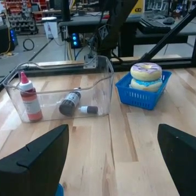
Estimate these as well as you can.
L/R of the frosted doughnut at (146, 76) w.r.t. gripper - Right.
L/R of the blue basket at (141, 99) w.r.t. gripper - Right.
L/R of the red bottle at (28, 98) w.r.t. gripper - Left.
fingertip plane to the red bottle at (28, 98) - 27.9 cm.
